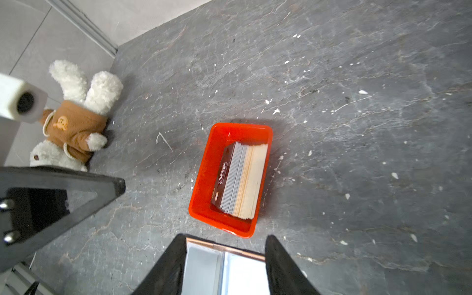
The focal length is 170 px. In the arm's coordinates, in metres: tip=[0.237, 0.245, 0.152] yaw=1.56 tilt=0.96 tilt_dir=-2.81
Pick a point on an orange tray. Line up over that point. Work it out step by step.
Orange tray: pixel (227, 133)
Going straight down, the gripper lands at: (272, 232)
Offset right in the image ≈ -0.049 m
Offset up in the image ≈ 0.132 m
Image right, in the arm's axes = (cos(yaw), sin(yaw)) = (cos(1.56), sin(1.56)) = (0.011, 1.000)
Image up, in the arm's axes = (-sin(yaw), cos(yaw)) = (-1.000, 0.011)
Move = offset right × image right + offset up × image up = -0.049 × (0.011, 1.000) + 0.132 × (-1.000, 0.011) = (-0.133, -0.048) m
New position = tip + move = (0.237, 0.245) + (-0.133, -0.048) = (0.104, 0.197) m
Distance to move = √((-0.133)² + (-0.048)²) = 0.141 m
Lined up before the move (within 0.02 m)? 0.141 ≥ 0.02, so no
